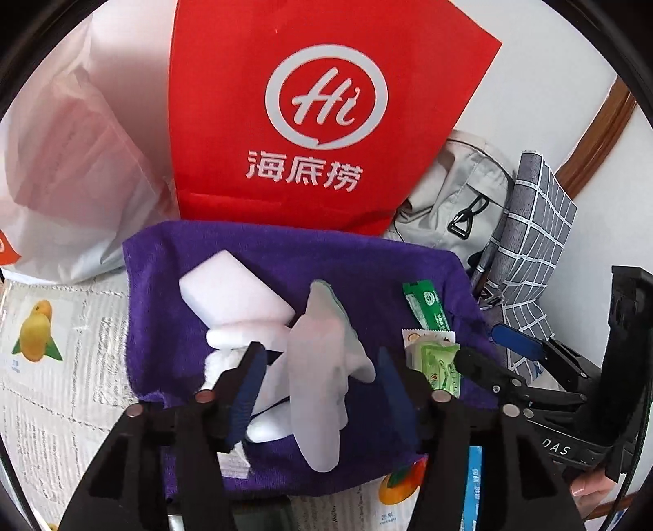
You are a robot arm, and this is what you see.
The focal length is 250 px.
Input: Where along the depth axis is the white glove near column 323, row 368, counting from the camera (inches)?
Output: 4.7 in
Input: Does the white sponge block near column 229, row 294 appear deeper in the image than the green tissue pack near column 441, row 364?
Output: No
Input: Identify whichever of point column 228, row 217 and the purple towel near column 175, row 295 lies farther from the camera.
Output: Point column 228, row 217
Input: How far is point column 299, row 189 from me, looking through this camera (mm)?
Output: 207 mm
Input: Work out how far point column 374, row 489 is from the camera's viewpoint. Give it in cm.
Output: 15.9 cm
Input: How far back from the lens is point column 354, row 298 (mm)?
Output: 246 mm
